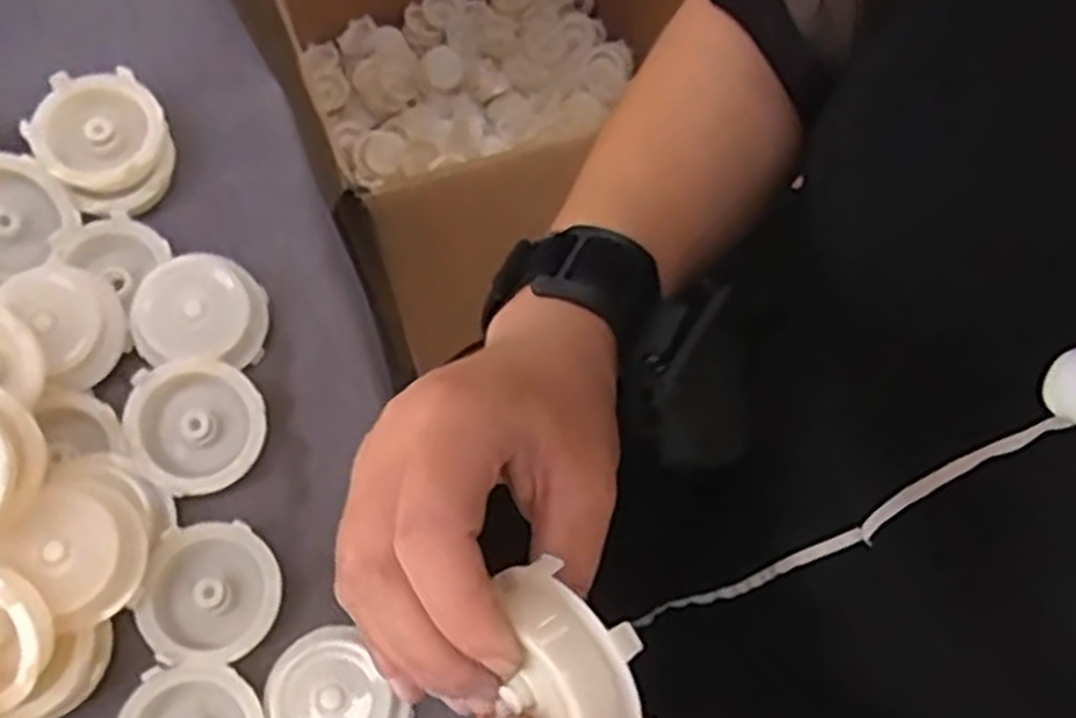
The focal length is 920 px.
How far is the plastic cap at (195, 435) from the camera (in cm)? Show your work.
Edge pixels: (123, 427), (268, 427)
True size ≈ 5.9 cm
Apparent size = 268 - 123 = 145 px
Depth = focal length * true size / apparent size = 920 * 5.9 / 145 = 37.4 cm
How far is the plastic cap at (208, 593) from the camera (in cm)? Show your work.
Edge pixels: (132, 604), (280, 603)
True size ≈ 5.7 cm
Apparent size = sqrt((280 - 132)^2 + (604 - 603)^2) = 148 px
Depth = focal length * true size / apparent size = 920 * 5.7 / 148 = 35.4 cm
